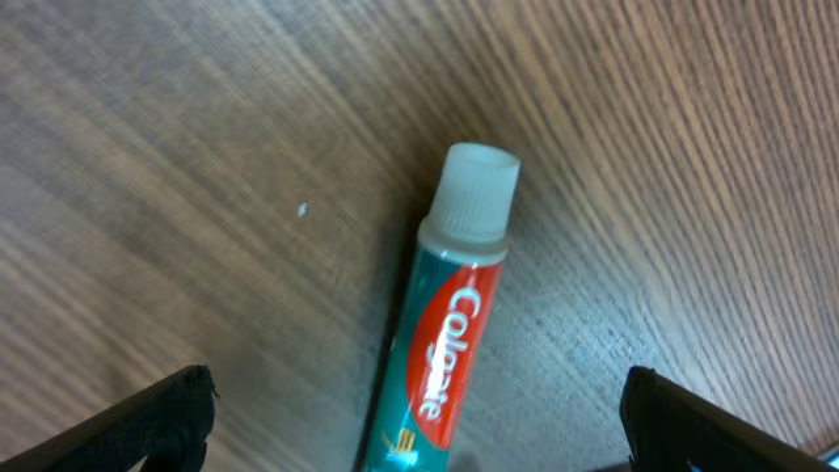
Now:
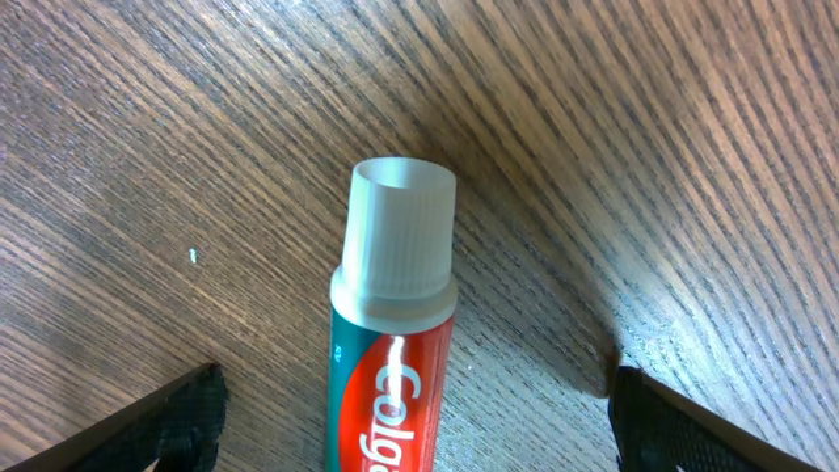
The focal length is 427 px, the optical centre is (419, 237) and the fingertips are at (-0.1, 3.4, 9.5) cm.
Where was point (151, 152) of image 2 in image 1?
[287, 127]
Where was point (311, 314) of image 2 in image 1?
[384, 261]
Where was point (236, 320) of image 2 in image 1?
[326, 262]
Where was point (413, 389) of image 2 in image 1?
[474, 309]
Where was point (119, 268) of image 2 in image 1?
[240, 217]
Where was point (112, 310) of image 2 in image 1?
[227, 250]
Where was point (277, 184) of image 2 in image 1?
[377, 158]
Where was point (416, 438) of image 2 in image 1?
[468, 349]
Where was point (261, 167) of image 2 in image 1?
[368, 144]
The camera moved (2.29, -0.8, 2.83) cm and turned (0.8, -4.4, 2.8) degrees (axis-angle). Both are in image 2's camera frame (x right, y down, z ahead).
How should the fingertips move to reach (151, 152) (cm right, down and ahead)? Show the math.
Same point in image 1: (287, 127)
Lens distortion: small
Without the rotation = (287, 127) rotated by (-0.8, 4.4, -2.8) degrees = (318, 141)
Parallax in x = 318 - 151 = 167 px
Pixels from centre = 318 - 419 = -101 px
Depth = (focal length * move right - pixels from centre * move ahead) / parallax = (427 * 2.29 - (-101) * 2.83) / 167 = (977.83 - (-285.83)) / 167 = 1263.66 / 167 = 7.6 cm
Right of the camera = (x - centre x) * depth / focal length = (151 - 419) * 7.6 / 427 = -4.8 cm
Down from the camera = (y - centre y) * depth / focal length = (152 - 237) * 7.6 / 427 = -1.5 cm
Offset = (right, down, depth) - fingertips = (-4.8, -1.5, 7.6) - (-0.1, 3.4, 9.5) = (-4.7, -4.9, -1.9) cm
Between the fingers? no
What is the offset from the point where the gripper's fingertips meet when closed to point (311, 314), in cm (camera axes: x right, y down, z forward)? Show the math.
Same point in image 1: (384, 261)
Lens distortion: small
Without the rotation = (384, 261) rotated by (-0.8, 4.4, -2.8) degrees = (418, 268)
Parallax in x = 418 - 311 = 107 px
Pixels from centre = 418 - 419 = -1 px
Depth = (focal length * move right - pixels from centre * move ahead) / parallax = (427 * 2.29 - (-1) * 2.83) / 107 = (977.83 - (-2.83)) / 107 = 980.66 / 107 = 9.2 cm
Right of the camera = (x - centre x) * depth / focal length = (311 - 419) * 9.2 / 427 = -2.3 cm
Down from the camera = (y - centre y) * depth / focal length = (314 - 237) * 9.2 / 427 = 1.7 cm
Offset = (right, down, depth) - fingertips = (-2.3, 1.7, 9.2) - (-0.1, 3.4, 9.5) = (-2.2, -1.7, -0.3) cm
Between the fingers? maybe
